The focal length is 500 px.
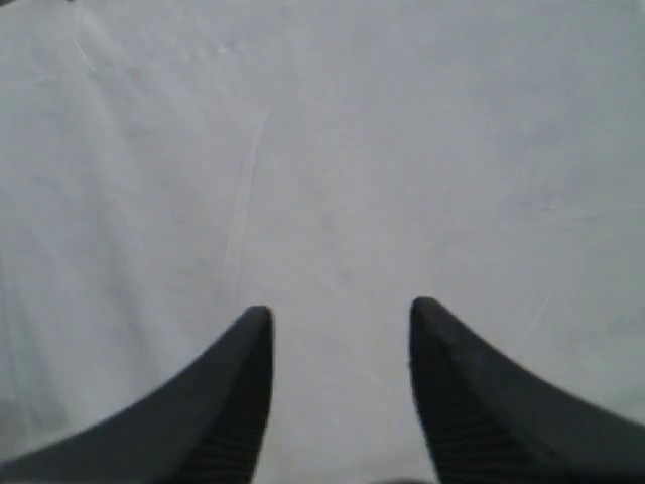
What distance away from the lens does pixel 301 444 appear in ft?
2.084

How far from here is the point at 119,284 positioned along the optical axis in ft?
2.279

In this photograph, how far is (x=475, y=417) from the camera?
0.074 meters

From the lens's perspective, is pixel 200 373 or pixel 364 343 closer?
pixel 200 373

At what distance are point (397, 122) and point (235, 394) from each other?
2.033 ft

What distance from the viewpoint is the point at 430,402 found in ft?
0.337

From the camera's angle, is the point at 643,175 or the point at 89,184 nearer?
the point at 643,175

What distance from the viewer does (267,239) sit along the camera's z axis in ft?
2.209

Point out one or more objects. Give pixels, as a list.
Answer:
- white curtain [323,152]

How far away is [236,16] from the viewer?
2.289 feet

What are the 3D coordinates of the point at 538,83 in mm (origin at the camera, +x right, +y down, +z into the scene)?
(266, -173, 613)

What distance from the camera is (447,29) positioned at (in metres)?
0.655

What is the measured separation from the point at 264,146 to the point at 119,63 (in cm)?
24.0

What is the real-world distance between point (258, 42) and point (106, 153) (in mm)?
265

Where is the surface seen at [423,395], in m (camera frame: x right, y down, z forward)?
(0.022, 0.037, 0.108)

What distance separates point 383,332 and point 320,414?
13.1 centimetres

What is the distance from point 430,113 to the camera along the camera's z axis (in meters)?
0.663

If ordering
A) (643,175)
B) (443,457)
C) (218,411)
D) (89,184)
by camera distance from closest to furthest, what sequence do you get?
1. (218,411)
2. (443,457)
3. (643,175)
4. (89,184)
